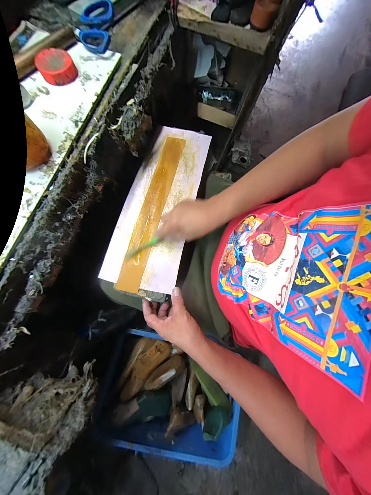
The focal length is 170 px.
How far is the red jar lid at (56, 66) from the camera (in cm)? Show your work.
Opposite edges: (35, 66), (76, 66)
Actual span ~ 7.9 cm
Apparent span = 76 - 35 = 41 px
Distance = focal length * actual span / apparent span = 170 * 7.9 / 41 = 32.8 cm
